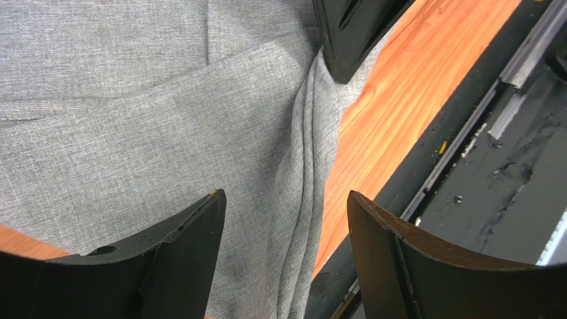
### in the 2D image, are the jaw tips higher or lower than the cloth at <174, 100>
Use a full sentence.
The jaw tips are lower in the 2D image.

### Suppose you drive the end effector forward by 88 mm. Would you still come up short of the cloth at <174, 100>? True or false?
False

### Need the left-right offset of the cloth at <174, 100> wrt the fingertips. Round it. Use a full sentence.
The side-to-side move that centers the gripper on the cloth at <174, 100> is 3 in left.

